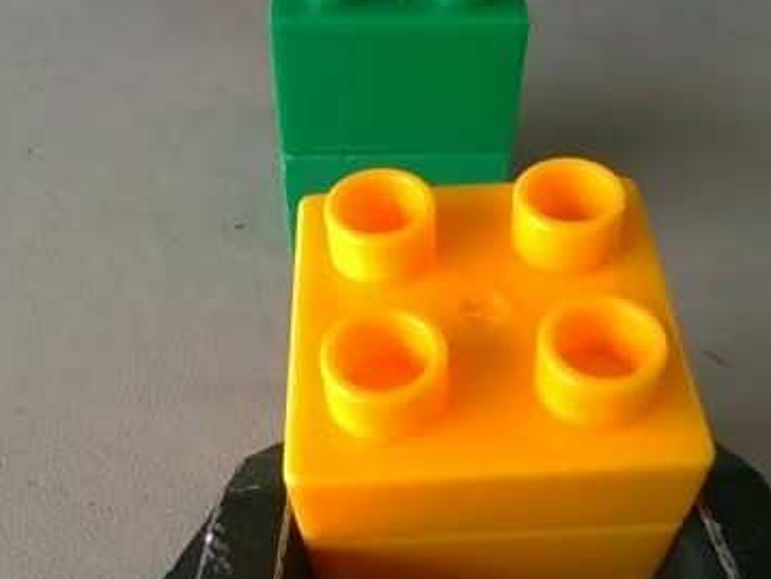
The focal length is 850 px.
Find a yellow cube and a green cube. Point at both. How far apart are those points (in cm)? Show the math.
Yellow cube: pixel (485, 403), depth ~ 7.0 cm
Green cube: pixel (399, 37), depth ~ 10.2 cm
Difference in the image plane ~ 4.5 cm
Depth difference = 10.2 - 7.0 = 3.2 cm
Distance = sqrt(difference in the image plane**2 + depth difference**2) = sqrt(4.5**2 + 3.2**2) = 5.5 cm
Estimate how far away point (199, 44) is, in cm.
16.5
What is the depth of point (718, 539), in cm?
7.0
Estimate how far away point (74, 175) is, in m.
0.14
